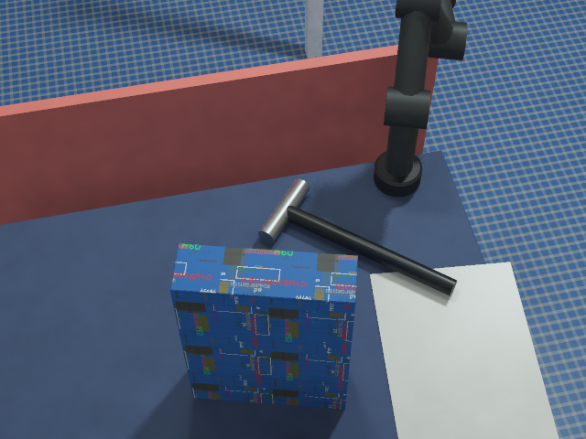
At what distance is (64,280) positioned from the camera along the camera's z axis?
4.472 feet

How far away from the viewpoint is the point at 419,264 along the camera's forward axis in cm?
134.4

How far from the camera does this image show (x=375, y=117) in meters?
1.551

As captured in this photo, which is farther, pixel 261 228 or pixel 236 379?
pixel 261 228

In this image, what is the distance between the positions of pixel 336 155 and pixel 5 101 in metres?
1.517

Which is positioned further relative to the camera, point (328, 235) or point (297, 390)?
point (328, 235)

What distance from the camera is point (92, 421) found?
1.238 metres

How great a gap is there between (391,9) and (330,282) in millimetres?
2127

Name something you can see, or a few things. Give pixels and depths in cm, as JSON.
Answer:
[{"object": "hammer", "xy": [347, 240], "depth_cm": 137.0}]

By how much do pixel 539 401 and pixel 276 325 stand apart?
40.6 centimetres

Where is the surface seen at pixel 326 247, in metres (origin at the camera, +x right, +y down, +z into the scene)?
(0.049, 0.041, 1.394)

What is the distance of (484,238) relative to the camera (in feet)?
8.203

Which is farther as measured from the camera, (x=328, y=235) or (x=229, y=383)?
(x=328, y=235)

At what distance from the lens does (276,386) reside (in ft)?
3.952

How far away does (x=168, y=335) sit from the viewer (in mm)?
1311

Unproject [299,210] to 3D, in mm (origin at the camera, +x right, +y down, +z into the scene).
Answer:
(10, -13, 1399)

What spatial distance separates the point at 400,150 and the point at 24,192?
0.610m

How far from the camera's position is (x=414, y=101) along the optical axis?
1.302 metres
